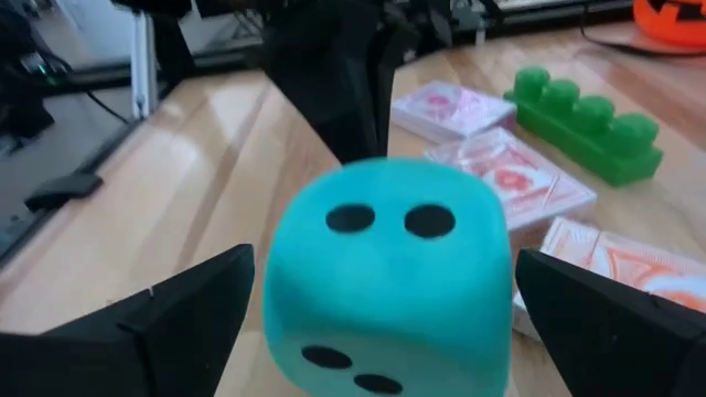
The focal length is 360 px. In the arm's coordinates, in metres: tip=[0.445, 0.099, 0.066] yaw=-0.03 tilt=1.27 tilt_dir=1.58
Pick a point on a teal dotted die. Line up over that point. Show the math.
Teal dotted die: at (425, 279)
Where the gripper would land: (388, 261)
Offset right in the picture ≈ 0.009 m
Offset up in the picture ≈ -0.009 m
Picture right, in the arm's axes = (cos(yaw), sin(yaw)) = (cos(-0.03), sin(-0.03)) = (1.000, -0.030)
Picture up, in the arm's axes = (-sin(yaw), cos(yaw)) = (0.030, 1.000)
Move = offset right × picture right + offset up × picture up = 0.009 × (1.000, -0.030) + (-0.009) × (0.030, 1.000) = (0.009, -0.009) m
Target = tip + move = (0.445, 0.099) + (0.009, -0.009) = (0.454, 0.090) m
Distance to move = √(0.009² + (-0.009)²) = 0.013 m
Lined up before moving (within 0.02 m)? 0.013 < 0.02, so yes
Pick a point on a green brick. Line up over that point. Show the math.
Green brick: at (603, 141)
Where the gripper would land: (388, 261)
Offset right in the picture ≈ 0.147 m
Offset up in the picture ≈ 0.132 m
Picture right, in the arm's axes = (cos(yaw), sin(yaw)) = (cos(-0.03), sin(-0.03)) = (1.000, -0.030)
Picture up, in the arm's axes = (-sin(yaw), cos(yaw)) = (0.030, 1.000)
Move = offset right × picture right + offset up × picture up = 0.147 × (1.000, -0.030) + 0.132 × (0.030, 1.000) = (0.151, 0.128) m
Target = tip + move = (0.445, 0.099) + (0.151, 0.128) = (0.596, 0.227) m
Distance to move = √(0.151² + 0.128²) = 0.198 m
Lined up before moving (within 0.02 m)? 0.198 ≥ 0.02, so no
